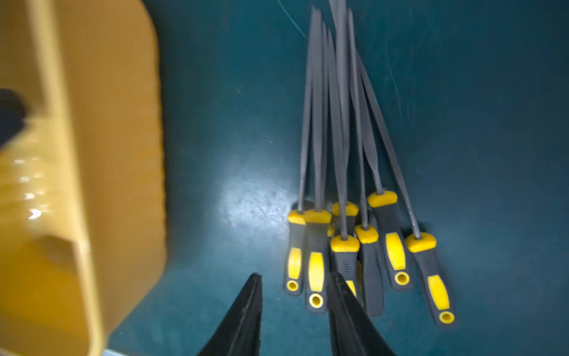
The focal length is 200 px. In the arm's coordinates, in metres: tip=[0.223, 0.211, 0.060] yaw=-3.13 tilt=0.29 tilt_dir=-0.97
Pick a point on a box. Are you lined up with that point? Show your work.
Box: at (101, 153)
Going straight down, the gripper lands at: (295, 245)
Offset right in the image: about -0.093 m
Offset up in the image: about 0.059 m
Image right, in the arm's axes = (cos(yaw), sin(yaw)) = (cos(-3.13), sin(-3.13)) = (-1.000, -0.012)
Image up, in the arm's axes = (-sin(yaw), cos(yaw)) = (0.012, -1.000)
Move = offset right * image right + offset up * image up = -0.093 * (-1.000, -0.012) + 0.059 * (0.012, -1.000) = (0.094, -0.058) m
Target = tip + move = (0.223, 0.211) + (0.094, -0.058) = (0.317, 0.153) m
Length of the move = sqrt(0.094^2 + (-0.058)^2) = 0.110 m
Lined up (within 0.02 m)? 0.110 >= 0.02, so no
